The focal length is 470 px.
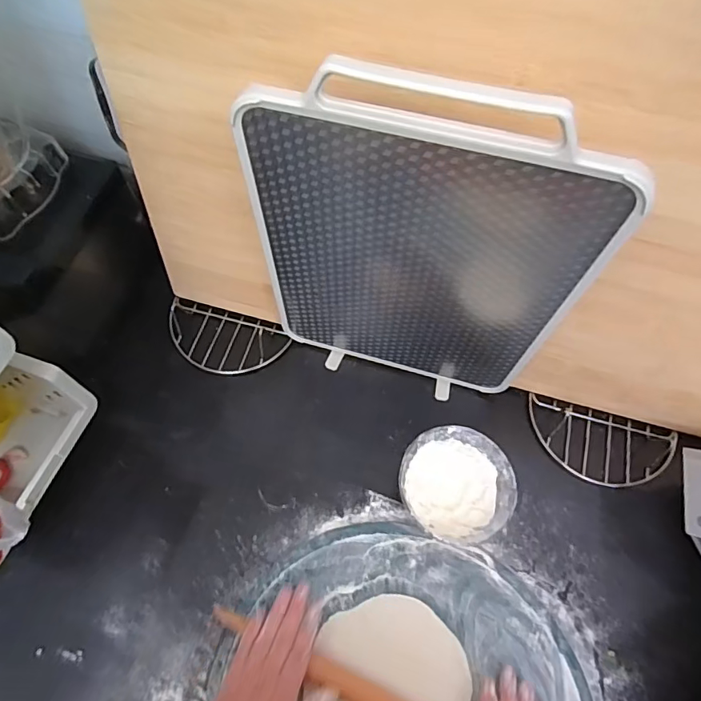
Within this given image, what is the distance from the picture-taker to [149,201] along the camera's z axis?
0.532 metres

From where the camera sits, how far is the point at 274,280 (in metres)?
0.515

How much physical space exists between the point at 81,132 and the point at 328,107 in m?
0.388

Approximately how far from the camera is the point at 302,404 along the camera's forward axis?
594mm

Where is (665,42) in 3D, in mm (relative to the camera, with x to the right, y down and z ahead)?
(198, -193, 298)

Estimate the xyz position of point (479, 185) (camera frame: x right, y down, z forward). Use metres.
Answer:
(0.088, -0.113, 0.323)

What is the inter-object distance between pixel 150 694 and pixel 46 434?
31.4 centimetres

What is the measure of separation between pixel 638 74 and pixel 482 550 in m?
0.449

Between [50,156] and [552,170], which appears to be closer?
[552,170]

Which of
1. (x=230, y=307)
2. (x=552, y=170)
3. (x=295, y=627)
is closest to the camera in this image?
(x=552, y=170)

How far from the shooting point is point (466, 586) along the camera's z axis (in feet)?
1.630

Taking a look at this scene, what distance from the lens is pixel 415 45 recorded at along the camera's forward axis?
0.343 meters

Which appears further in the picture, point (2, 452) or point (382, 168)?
point (2, 452)

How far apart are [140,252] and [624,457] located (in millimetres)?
668

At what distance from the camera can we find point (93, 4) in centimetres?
37.9

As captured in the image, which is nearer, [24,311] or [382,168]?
[382,168]

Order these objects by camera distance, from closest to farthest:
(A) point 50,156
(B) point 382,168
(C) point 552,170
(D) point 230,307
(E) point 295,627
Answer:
(C) point 552,170
(B) point 382,168
(E) point 295,627
(A) point 50,156
(D) point 230,307

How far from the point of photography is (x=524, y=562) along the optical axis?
517mm

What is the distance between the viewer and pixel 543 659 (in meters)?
0.469

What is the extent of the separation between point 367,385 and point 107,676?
405mm

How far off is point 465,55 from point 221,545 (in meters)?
0.512

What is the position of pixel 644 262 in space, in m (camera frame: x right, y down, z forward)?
(0.255, -0.076, 0.412)

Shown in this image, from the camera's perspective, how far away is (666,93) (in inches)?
12.48
